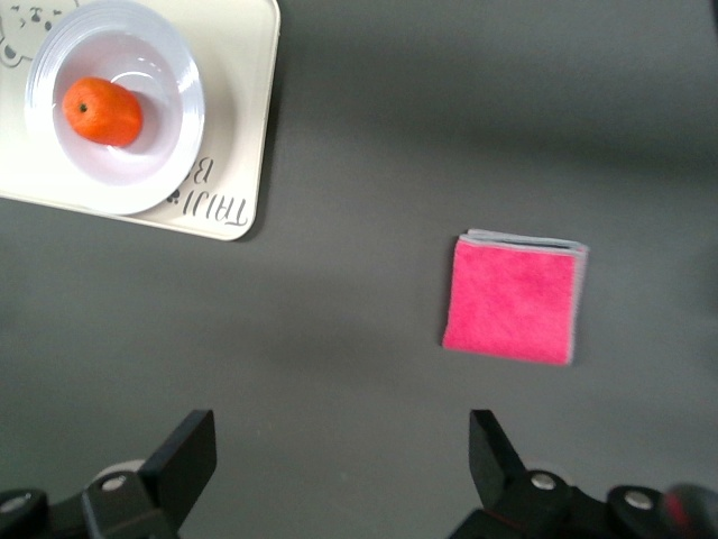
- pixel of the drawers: Can't see any drawers
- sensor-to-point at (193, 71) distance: 44.1 cm
